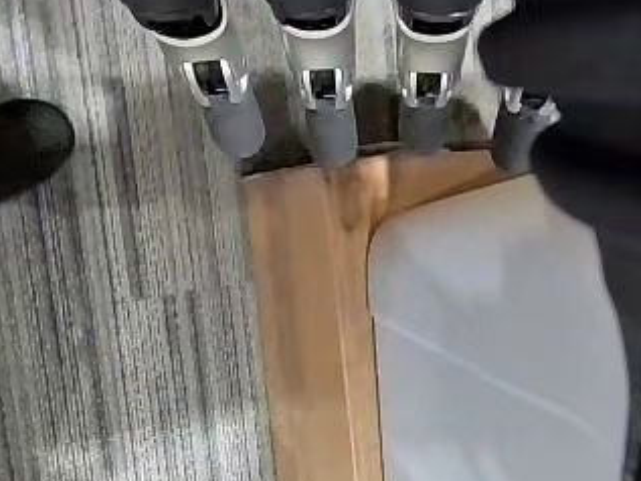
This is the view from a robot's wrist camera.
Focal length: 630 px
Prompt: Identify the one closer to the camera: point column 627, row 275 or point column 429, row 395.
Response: point column 627, row 275

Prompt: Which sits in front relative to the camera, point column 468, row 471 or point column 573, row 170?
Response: point column 573, row 170

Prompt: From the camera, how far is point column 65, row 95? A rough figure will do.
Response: approx. 54cm

